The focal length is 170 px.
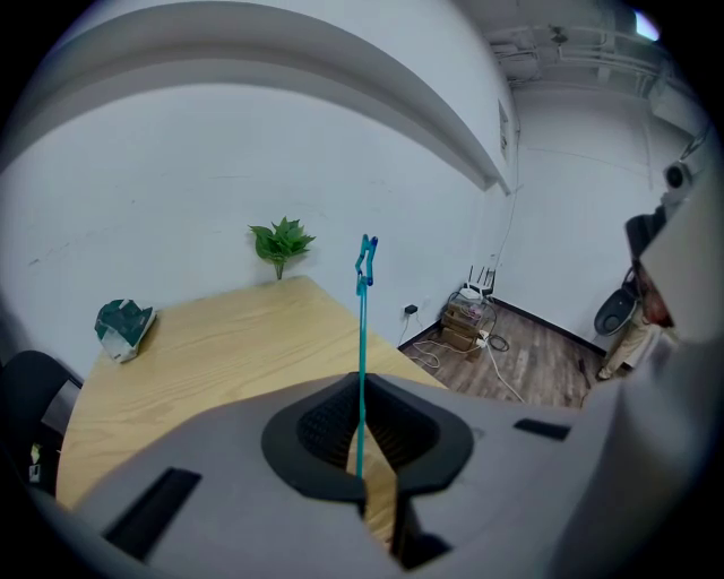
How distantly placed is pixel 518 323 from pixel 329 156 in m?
2.628

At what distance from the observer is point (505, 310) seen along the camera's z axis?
6.609 ft

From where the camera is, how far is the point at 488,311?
1421 millimetres

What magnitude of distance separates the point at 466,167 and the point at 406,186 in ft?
2.597

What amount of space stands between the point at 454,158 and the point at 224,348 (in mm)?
1451

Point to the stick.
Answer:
[362, 339]

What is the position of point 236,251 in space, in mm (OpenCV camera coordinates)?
(-351, -110, 416)

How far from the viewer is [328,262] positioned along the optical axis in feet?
2.030

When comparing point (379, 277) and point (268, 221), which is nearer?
point (268, 221)

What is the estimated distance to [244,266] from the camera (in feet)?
1.455

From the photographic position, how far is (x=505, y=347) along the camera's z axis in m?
1.365

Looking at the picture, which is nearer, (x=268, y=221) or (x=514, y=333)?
(x=268, y=221)

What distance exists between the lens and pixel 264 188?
0.400 m

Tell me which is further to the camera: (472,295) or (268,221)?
(472,295)

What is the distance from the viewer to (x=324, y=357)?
264 millimetres

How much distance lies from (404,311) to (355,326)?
80.3 cm

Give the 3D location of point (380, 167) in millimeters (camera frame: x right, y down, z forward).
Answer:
(78, -495, 602)

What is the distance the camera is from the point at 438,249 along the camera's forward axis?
109.6 centimetres
